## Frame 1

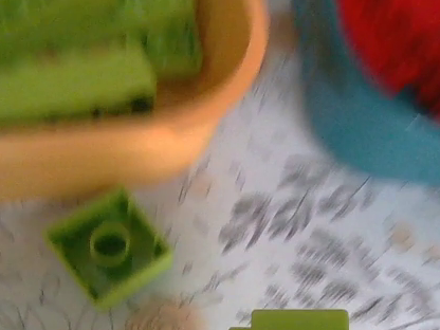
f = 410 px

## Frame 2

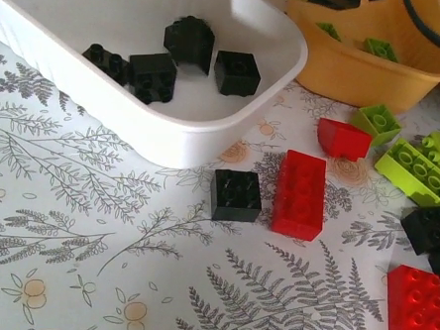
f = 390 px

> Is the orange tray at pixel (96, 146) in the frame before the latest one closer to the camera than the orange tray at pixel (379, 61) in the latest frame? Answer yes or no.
yes
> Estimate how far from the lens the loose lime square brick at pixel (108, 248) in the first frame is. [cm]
14.7 centimetres
